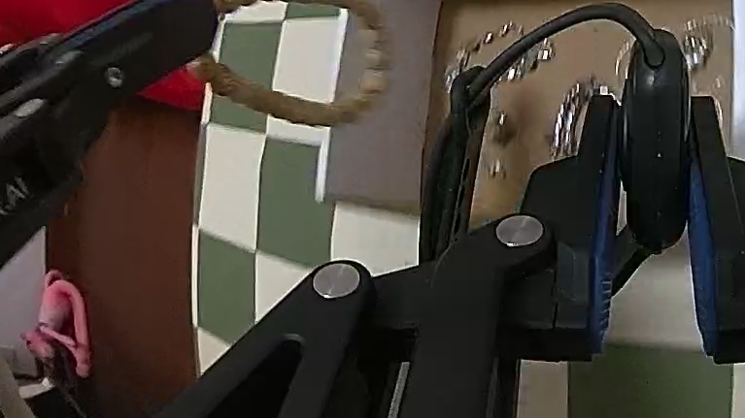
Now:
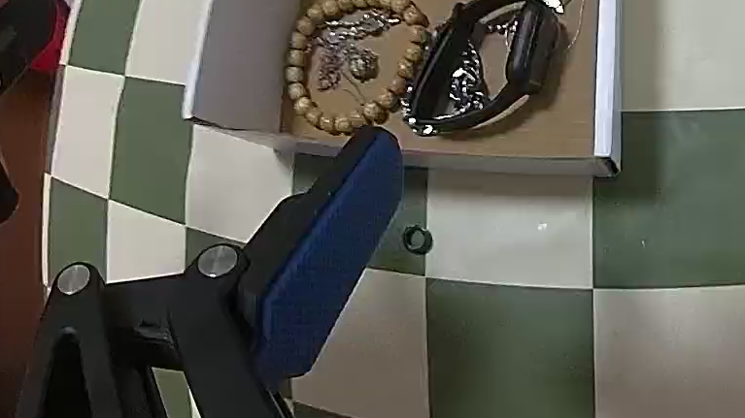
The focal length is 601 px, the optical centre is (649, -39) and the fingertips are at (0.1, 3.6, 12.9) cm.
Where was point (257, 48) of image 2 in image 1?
[392, 115]
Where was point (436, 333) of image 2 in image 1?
[580, 385]
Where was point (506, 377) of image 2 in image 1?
out of view
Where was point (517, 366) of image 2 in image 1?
[656, 416]
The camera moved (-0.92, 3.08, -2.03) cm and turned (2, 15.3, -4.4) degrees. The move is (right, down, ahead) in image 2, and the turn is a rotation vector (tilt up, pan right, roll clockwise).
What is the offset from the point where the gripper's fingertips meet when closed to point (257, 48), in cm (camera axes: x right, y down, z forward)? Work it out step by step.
In image 1: (392, 115)
Lens distortion: too large to triangulate
Depth: about 24.5 cm
Right of the camera: about -19.1 cm
Down from the camera: about 4.2 cm
Offset = (right, down, depth) - fingertips = (-19.1, 4.2, 24.5) - (0.1, 3.6, 12.9) = (-19.2, 0.6, 11.6) cm
Would closing now pinch that exact spot? no
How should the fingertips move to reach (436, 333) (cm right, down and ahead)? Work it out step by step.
In image 1: (580, 385)
Lens distortion: too large to triangulate
Depth: about 22.2 cm
Right of the camera: about -9.7 cm
Down from the camera: about 16.9 cm
Offset = (right, down, depth) - fingertips = (-9.7, 16.9, 22.2) - (0.1, 3.6, 12.9) = (-9.8, 13.3, 9.3) cm
Would closing now pinch that exact spot? no
